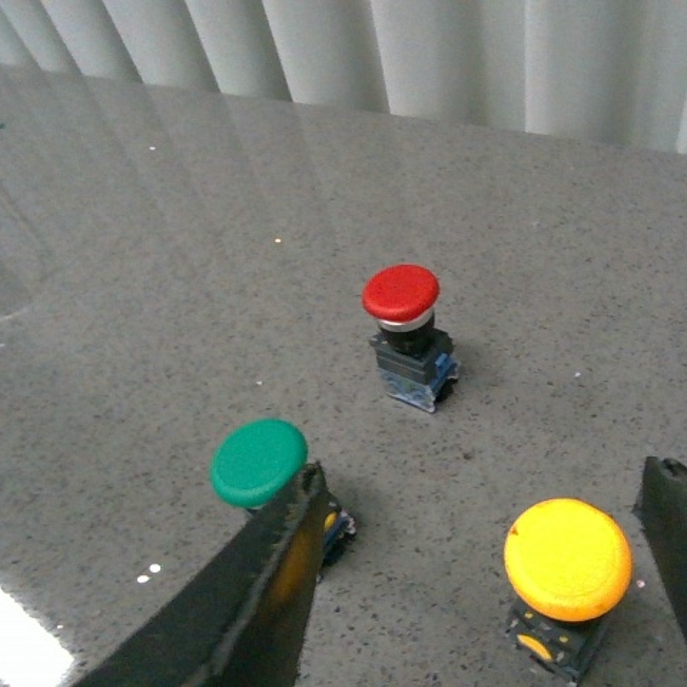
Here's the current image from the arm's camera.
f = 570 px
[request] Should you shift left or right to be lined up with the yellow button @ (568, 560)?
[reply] right
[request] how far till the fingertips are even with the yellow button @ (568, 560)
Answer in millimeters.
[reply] 41 millimetres
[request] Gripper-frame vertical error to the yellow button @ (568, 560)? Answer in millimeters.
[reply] down by 71 millimetres
